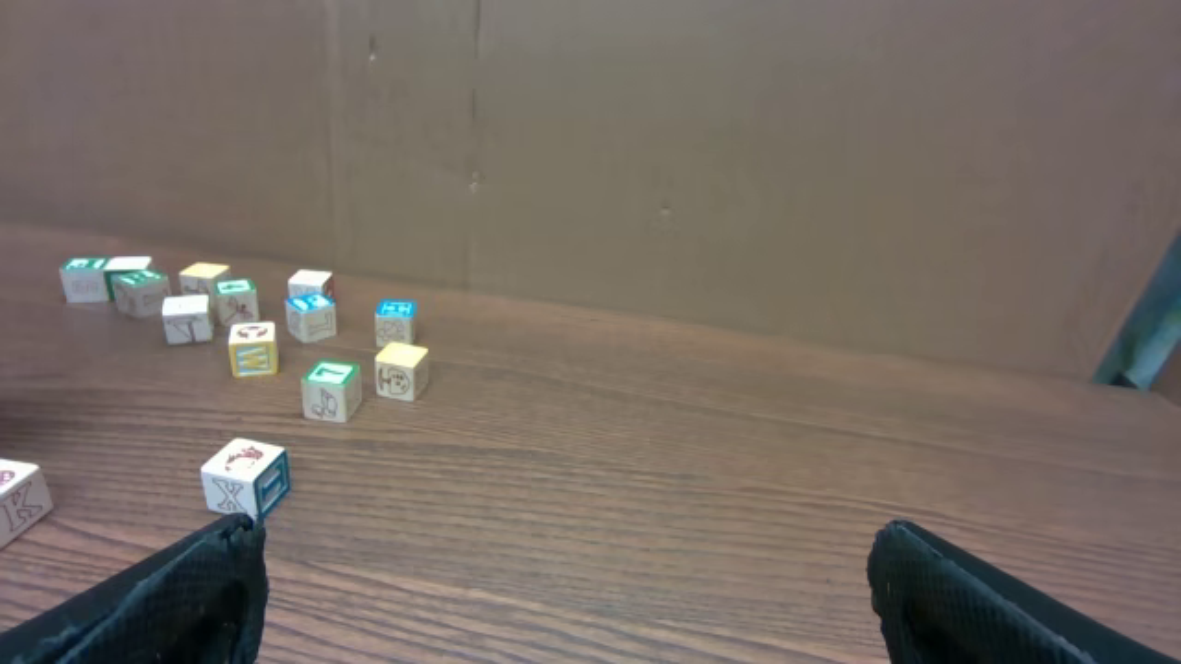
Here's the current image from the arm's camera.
Width of the tree-picture cube seen at (403, 371) greater than 2 cm? -> yes
Now find how far the tree-picture cube seen at (403, 371) is from the cream cube seen at (26, 504). Measure in centimetres. Digits only. -> 20.9
Range to the cream cube seen at (26, 504)? Measure in centimetres. Digits only. -> 29.8
